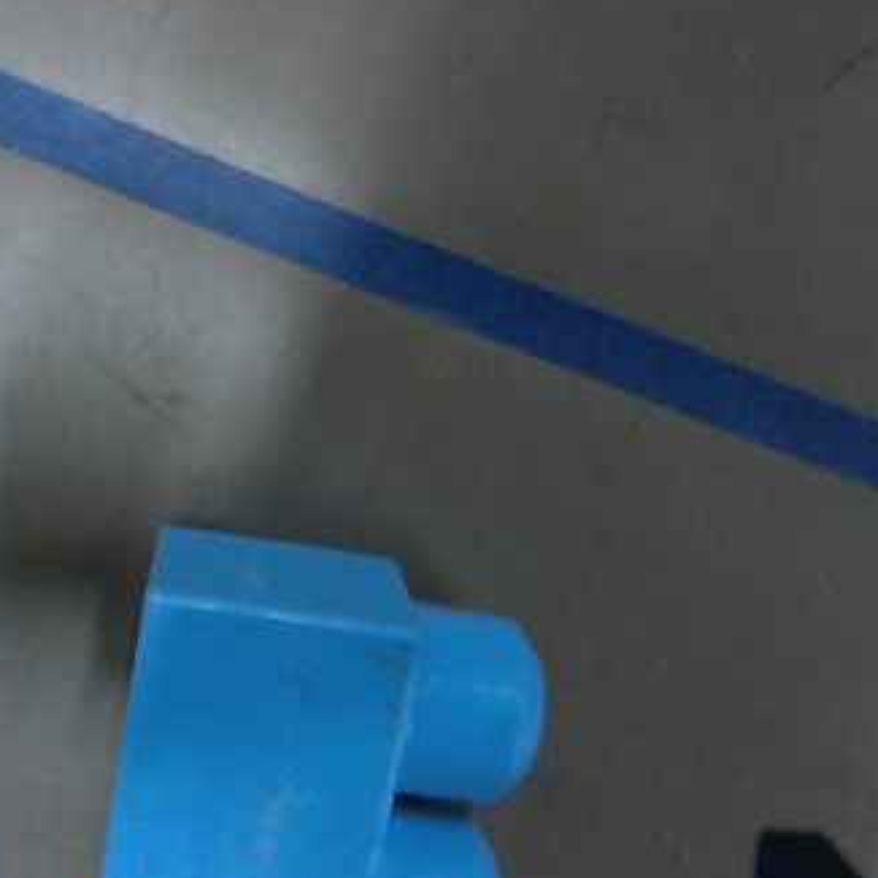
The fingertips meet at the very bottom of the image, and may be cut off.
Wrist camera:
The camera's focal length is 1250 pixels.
[INFO] gripper-frame vertical shift to the brick @ <279, 806>: up by 0.2 cm
[INFO] forward gap from fingertips along the gripper's pointing direction to the brick @ <279, 806>: 0.9 cm
[INFO] the brick @ <279, 806> horizontal offset from tool tip: left by 1.3 cm
